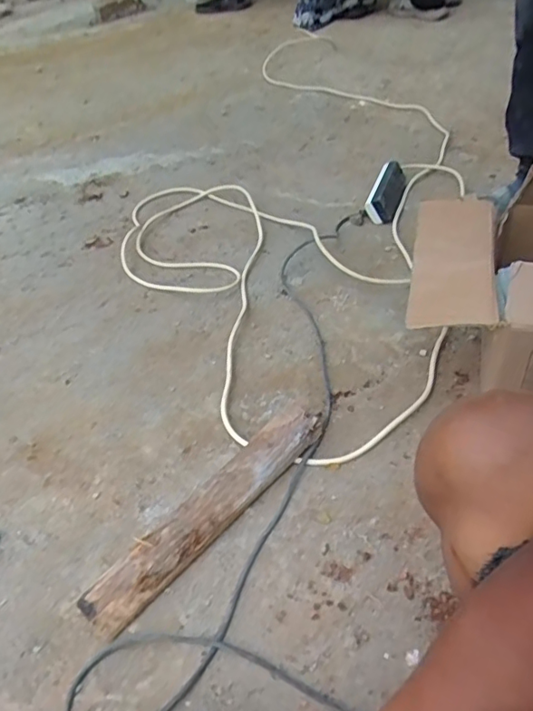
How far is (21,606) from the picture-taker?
0.698 meters

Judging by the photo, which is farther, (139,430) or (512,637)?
(139,430)

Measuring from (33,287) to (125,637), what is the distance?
33.91 inches

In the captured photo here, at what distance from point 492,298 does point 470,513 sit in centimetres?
42.2

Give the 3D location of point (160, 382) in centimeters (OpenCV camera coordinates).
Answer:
(-18.6, 4.7, 96.2)

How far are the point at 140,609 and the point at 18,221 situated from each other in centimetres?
120.7

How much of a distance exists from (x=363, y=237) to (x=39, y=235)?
84.9 centimetres

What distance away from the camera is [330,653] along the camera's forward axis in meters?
0.620

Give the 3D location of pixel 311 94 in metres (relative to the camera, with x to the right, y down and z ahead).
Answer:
(0.160, -0.929, 1.945)

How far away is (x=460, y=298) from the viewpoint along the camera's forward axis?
709mm

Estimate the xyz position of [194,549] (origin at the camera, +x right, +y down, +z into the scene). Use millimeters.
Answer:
(-93, 250, 705)

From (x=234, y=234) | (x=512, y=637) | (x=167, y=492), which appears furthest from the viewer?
(x=234, y=234)

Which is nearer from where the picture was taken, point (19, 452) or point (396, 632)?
point (396, 632)

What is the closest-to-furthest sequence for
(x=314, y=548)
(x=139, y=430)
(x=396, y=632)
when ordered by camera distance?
(x=396, y=632) < (x=314, y=548) < (x=139, y=430)

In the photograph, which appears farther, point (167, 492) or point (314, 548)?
point (167, 492)

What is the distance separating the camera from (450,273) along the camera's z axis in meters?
0.759

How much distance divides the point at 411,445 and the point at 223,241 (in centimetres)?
71.7

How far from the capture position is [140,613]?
2.199 ft

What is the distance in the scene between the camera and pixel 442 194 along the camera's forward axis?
4.411ft

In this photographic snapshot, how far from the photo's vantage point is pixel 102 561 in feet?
2.391

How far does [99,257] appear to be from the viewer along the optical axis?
1312 millimetres

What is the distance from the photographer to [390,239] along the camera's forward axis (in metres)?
1.199

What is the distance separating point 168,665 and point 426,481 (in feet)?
1.375
